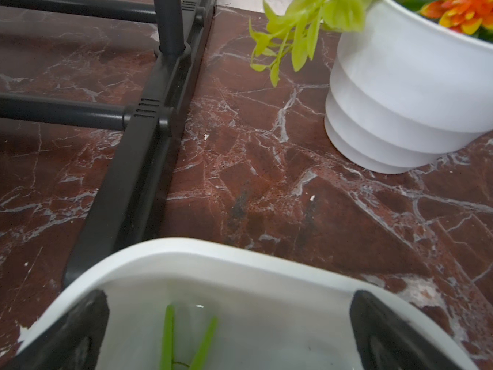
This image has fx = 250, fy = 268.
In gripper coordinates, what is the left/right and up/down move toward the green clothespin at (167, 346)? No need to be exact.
The alignment correction needed for the green clothespin at (167, 346) in the end effector's frame is 3 cm to the left and 5 cm down.
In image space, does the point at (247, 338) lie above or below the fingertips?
In the photo, the point at (247, 338) is below the fingertips.
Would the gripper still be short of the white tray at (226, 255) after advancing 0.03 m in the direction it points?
no
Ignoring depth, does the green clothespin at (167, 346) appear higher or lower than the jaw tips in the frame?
The green clothespin at (167, 346) is lower in the frame.
